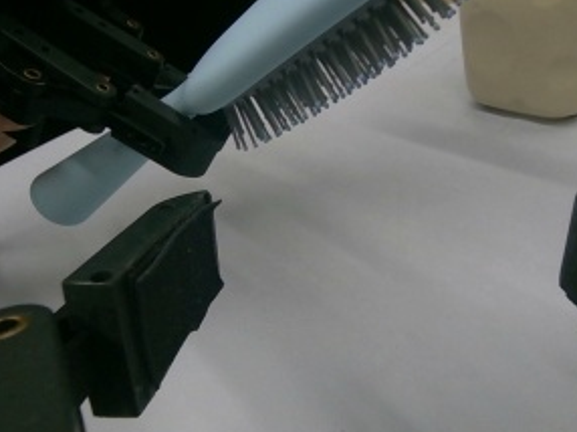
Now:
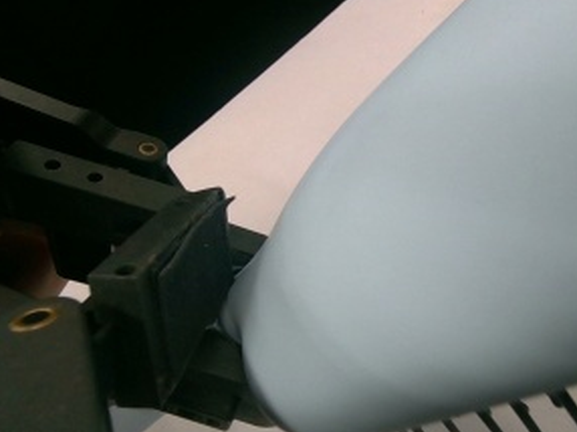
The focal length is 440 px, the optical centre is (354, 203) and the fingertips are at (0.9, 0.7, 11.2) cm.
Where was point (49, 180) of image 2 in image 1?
[77, 17]
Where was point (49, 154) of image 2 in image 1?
[77, 5]
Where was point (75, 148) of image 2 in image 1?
[92, 7]
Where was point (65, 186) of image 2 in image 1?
[86, 23]
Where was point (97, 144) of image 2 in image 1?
[104, 11]
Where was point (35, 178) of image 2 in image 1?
[71, 13]
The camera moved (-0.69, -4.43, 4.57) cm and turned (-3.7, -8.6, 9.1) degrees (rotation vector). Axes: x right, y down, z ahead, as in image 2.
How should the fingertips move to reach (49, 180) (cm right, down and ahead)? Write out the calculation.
In image 1: (77, 17)
Lens distortion: small
With the camera's turn undone = (77, 17) rotated by (3.7, 8.6, -9.1) degrees = (130, 39)
Shift in y = 39 - 180 = -141 px
Pixels from centre = 39 - 203 = -164 px
Depth = (focal length · move down - pixels from centre · move ahead) / shift = (440 · (-4.43) - (-164) · 4.57) / (-141) = (-1949.2 - (-749.48)) / (-141) = -1199.72 / (-141) = 8.5 cm
Right of the camera = (x - centre x) · depth / focal length = (49 - 354) · 8.5 / 440 = -5.9 cm
Down from the camera = (y - centre y) · depth / focal length = (180 - 203) · 8.5 / 440 = -0.4 cm
From the fingertips = (right, down, depth) - fingertips = (-5.9, -0.4, 8.5) - (0.9, 0.7, 11.2) = (-6.8, -1.1, -2.7) cm
Would the fingertips close on that exact spot? no
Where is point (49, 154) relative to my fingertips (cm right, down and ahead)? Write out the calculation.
In image 1: (77, 5)
Lens distortion: small
With the camera's turn undone = (77, 5) rotated by (3.7, 8.6, -9.1) degrees = (128, 27)
Shift in y = 27 - 154 = -127 px
Pixels from centre = 27 - 203 = -176 px
Depth = (focal length · move down - pixels from centre · move ahead) / shift = (440 · (-4.43) - (-176) · 4.57) / (-127) = (-1949.2 - (-804.32)) / (-127) = -1144.88 / (-127) = 9.0 cm
Right of the camera = (x - centre x) · depth / focal length = (49 - 354) · 9.0 / 440 = -6.2 cm
Down from the camera = (y - centre y) · depth / focal length = (154 - 203) · 9.0 / 440 = -1.0 cm
From the fingertips = (right, down, depth) - fingertips = (-6.2, -1.0, 9.0) - (0.9, 0.7, 11.2) = (-7.1, -1.7, -2.2) cm
Would the fingertips close on that exact spot? no
